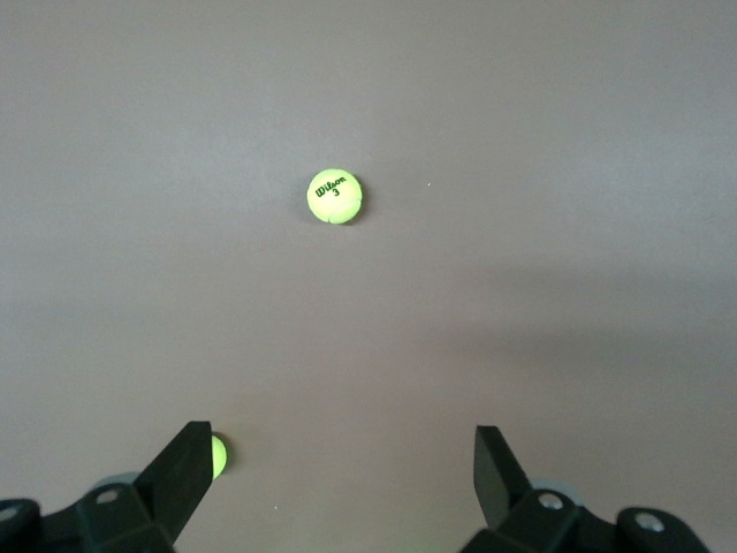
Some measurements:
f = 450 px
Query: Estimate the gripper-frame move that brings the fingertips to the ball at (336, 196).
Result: 33 millimeters to the left, 132 millimeters up and 393 millimeters forward
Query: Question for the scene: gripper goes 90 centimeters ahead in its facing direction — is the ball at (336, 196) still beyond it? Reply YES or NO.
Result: NO
